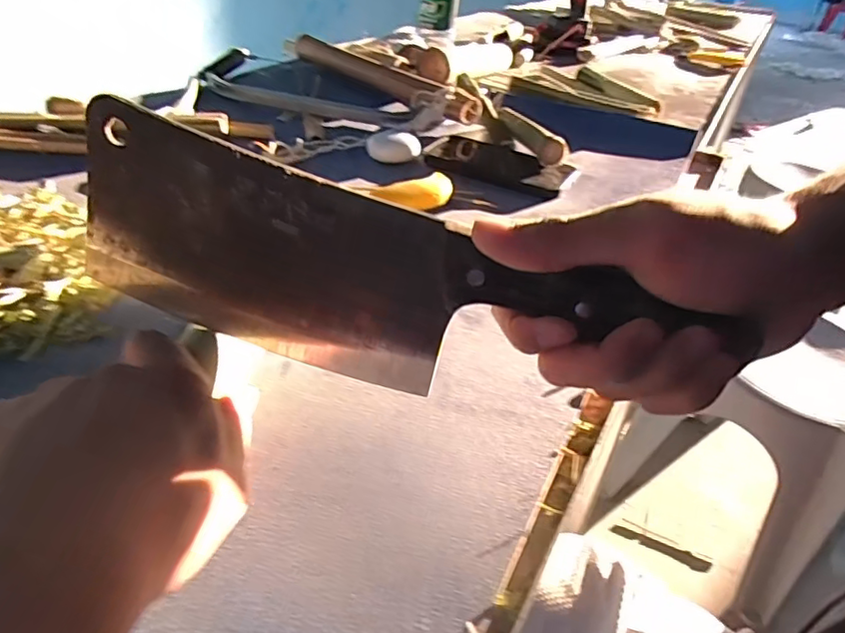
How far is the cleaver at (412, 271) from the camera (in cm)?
24.2
